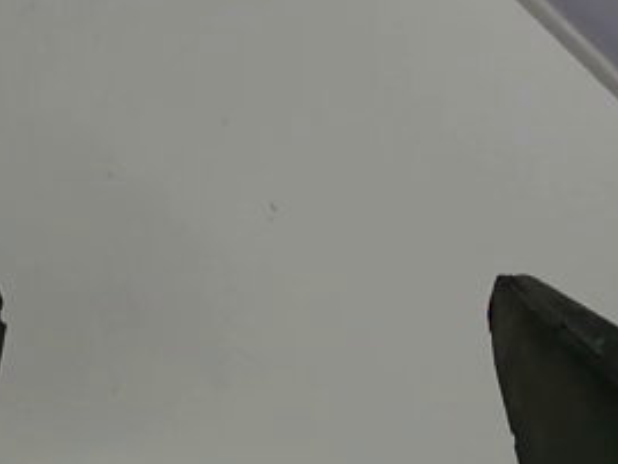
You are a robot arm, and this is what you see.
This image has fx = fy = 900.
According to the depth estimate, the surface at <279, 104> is fifty-one centimetres from the camera.
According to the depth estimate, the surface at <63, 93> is forty-four centimetres from the camera.
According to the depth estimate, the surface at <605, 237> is sixty-four centimetres from the camera.
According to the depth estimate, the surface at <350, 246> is fifty-two centimetres from the camera.
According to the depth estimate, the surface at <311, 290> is fifty centimetres from the camera.
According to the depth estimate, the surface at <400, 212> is fifty-five centimetres from the camera.
